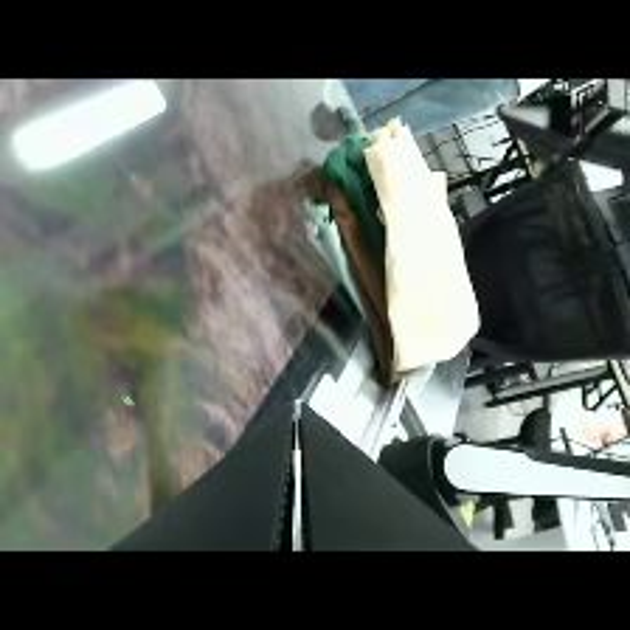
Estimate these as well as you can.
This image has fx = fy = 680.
Estimate the distance from the camera to point column 611, row 355. -> 1.64 meters
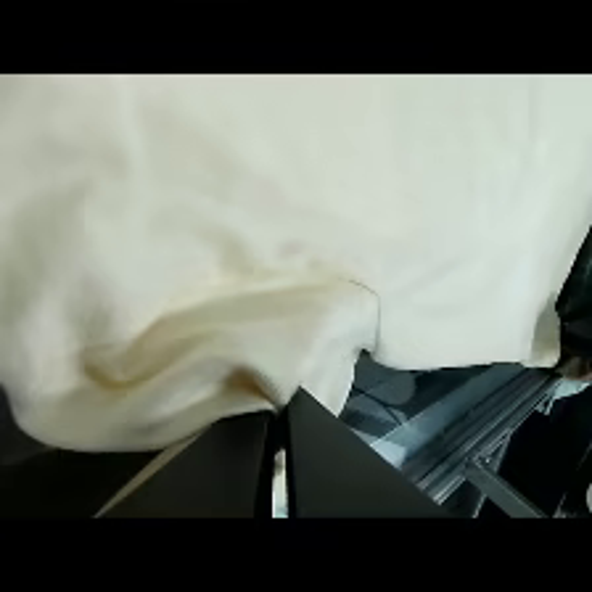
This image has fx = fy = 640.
Estimate the distance from the camera to point column 403, row 455. -> 0.46 meters
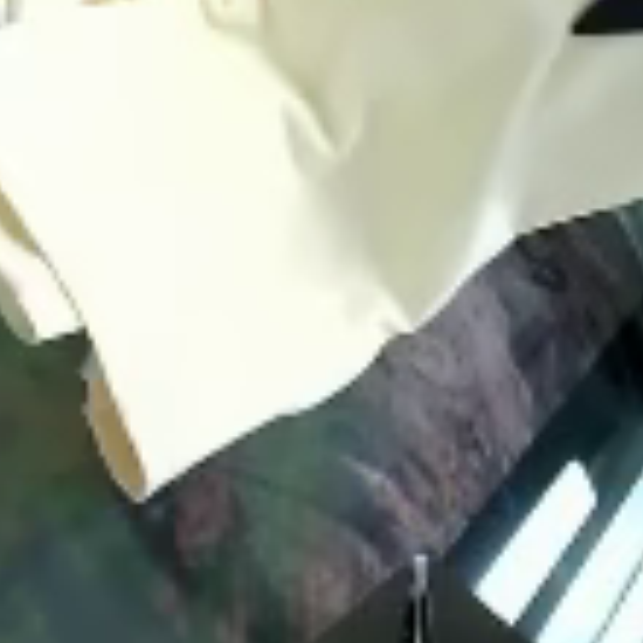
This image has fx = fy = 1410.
Estimate the distance from the camera to point column 184, row 622. -> 0.56 meters
